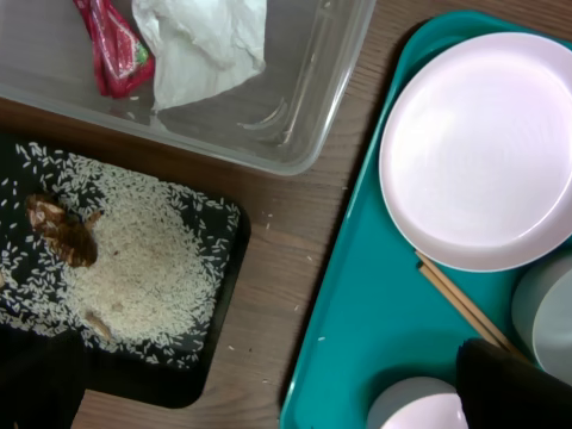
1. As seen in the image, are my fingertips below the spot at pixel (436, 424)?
No.
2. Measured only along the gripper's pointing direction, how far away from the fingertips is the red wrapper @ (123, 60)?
About 22.6 cm.
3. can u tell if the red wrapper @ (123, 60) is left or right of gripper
Left.
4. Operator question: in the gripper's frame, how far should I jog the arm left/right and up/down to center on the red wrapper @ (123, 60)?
Left 10.8 cm and up 5.1 cm.
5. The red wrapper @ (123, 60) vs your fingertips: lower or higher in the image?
Higher.
